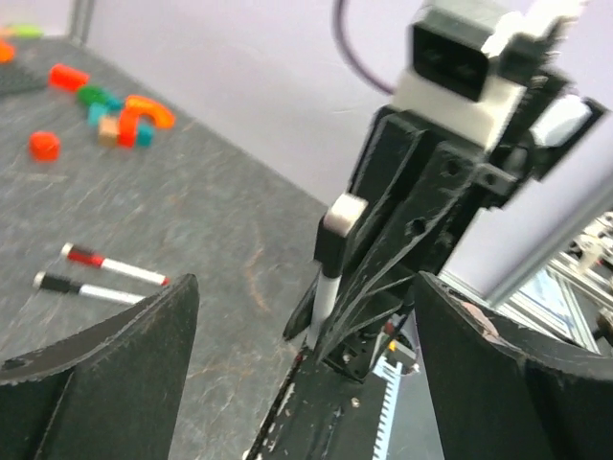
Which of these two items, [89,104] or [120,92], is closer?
[89,104]

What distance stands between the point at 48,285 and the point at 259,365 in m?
0.226

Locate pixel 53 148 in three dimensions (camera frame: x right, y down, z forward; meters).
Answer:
(-0.324, -0.105, 0.529)

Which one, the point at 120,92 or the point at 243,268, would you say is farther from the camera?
the point at 120,92

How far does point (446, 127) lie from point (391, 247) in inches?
2.76

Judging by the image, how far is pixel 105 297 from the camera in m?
0.423

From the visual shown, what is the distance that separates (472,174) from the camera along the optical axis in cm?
19.2

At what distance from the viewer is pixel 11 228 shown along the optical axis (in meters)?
0.437

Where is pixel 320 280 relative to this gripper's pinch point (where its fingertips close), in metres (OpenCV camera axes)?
(0.006, 0.002, 0.027)

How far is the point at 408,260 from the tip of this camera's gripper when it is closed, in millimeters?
97

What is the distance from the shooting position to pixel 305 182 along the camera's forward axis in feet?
2.756

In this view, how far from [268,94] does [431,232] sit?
647mm

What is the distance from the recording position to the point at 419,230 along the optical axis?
20.3 cm

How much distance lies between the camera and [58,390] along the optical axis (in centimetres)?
6.5

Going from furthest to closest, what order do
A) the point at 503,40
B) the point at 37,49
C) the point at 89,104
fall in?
1. the point at 37,49
2. the point at 89,104
3. the point at 503,40

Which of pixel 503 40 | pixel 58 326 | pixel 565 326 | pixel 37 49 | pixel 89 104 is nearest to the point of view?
pixel 503 40

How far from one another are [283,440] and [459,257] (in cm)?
55.1

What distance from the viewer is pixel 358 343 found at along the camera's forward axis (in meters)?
0.536

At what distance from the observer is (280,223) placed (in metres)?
0.688

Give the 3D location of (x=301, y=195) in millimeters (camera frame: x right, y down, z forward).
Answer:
(-10, -67, 796)

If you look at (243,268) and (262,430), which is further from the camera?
(243,268)

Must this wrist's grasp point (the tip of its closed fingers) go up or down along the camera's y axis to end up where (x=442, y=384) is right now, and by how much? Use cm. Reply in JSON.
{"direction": "down", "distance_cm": 2.4}

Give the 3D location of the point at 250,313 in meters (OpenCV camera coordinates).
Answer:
(-0.068, 0.103, 0.507)

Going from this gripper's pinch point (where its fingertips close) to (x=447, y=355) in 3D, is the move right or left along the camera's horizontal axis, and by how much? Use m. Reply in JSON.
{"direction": "right", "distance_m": 0.038}

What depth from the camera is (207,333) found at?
454 mm

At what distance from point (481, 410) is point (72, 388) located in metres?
0.081

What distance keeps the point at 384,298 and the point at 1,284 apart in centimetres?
36.3
